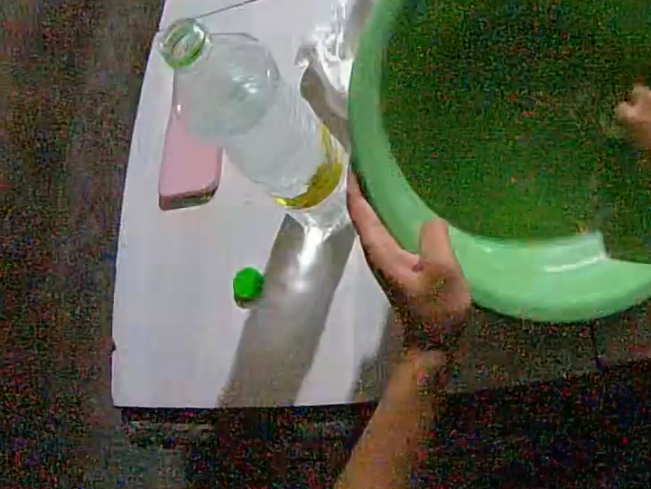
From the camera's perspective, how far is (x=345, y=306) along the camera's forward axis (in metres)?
0.500

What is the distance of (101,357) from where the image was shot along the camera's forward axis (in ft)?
1.905

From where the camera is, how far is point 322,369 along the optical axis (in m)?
0.496

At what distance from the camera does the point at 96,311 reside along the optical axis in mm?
593

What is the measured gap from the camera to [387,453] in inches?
14.28

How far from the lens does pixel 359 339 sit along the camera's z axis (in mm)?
490

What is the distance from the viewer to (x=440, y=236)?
1.125ft
